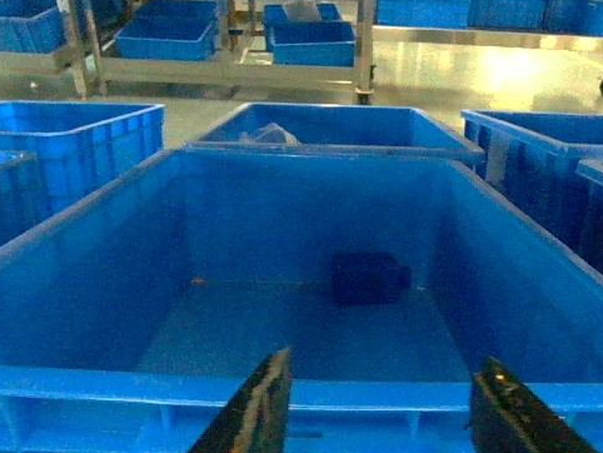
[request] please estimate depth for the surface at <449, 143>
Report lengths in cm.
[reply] Depth: 68.5cm.
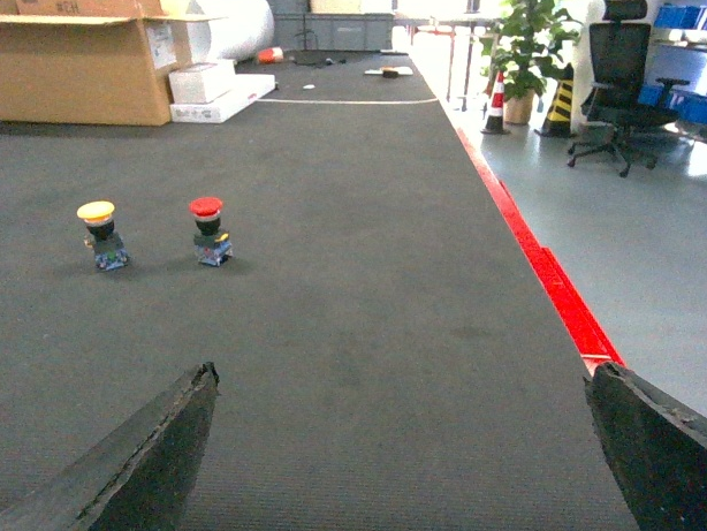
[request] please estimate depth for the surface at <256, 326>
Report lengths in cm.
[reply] Depth: 47.4cm.
